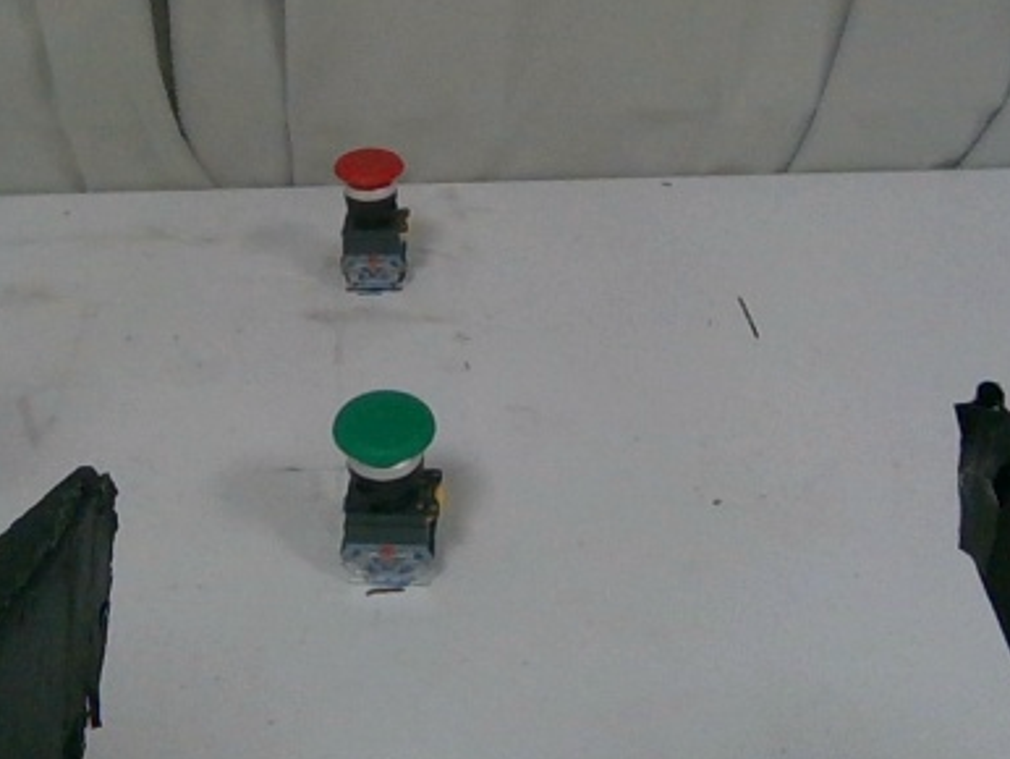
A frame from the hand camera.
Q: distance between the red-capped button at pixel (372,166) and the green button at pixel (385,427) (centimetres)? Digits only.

21.6

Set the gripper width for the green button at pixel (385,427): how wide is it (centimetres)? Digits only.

3.8

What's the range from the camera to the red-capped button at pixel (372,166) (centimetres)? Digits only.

57.3

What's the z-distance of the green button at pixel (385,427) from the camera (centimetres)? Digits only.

38.7

